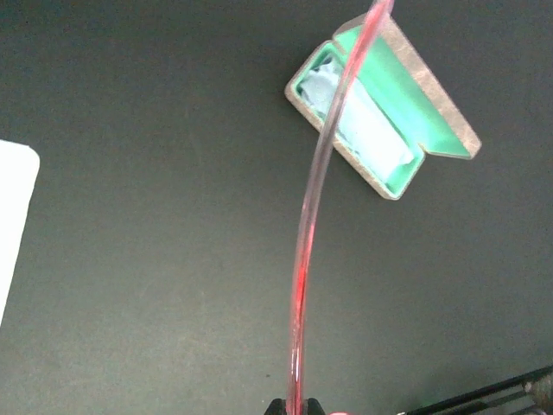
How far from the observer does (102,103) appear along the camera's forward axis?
0.283 meters

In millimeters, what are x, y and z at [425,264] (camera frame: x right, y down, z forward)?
(174, 67, 429)

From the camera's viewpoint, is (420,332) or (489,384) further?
(489,384)

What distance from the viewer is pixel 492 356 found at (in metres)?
0.493

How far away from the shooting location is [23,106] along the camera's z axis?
0.264 meters

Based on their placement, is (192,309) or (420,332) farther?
(420,332)

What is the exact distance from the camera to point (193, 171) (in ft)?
1.028

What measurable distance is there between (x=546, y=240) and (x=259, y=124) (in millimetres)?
470

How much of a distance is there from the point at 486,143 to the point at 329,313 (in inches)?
11.45

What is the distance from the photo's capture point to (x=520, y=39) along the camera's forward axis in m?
0.471

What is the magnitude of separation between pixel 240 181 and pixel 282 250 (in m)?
0.076

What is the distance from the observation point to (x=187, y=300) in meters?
0.319

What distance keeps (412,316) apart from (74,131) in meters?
0.383

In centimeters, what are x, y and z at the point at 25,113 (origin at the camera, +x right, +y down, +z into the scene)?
(-17.2, -6.4, 26.5)

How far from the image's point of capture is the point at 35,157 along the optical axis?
0.881 feet

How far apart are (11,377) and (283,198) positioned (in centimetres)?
24.5

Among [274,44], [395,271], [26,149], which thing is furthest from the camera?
[395,271]

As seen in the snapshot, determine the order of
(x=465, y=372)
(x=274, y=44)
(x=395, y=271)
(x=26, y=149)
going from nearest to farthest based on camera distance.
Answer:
(x=26, y=149) < (x=274, y=44) < (x=395, y=271) < (x=465, y=372)

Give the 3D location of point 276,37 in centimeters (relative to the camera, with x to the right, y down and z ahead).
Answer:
(0.1, -15.1, 33.5)

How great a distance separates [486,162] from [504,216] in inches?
3.25

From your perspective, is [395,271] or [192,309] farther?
[395,271]

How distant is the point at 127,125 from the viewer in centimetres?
29.1

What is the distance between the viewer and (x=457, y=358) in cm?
46.4
